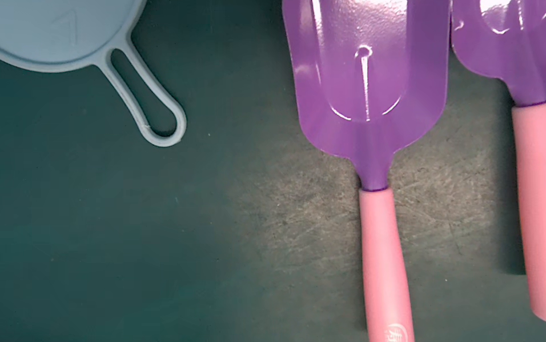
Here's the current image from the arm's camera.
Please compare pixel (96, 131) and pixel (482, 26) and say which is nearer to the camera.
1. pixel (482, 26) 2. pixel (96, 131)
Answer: 1
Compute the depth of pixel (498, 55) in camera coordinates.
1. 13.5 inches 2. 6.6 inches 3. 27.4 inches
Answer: 2
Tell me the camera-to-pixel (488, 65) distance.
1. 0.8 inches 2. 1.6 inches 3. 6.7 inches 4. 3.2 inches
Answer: 3
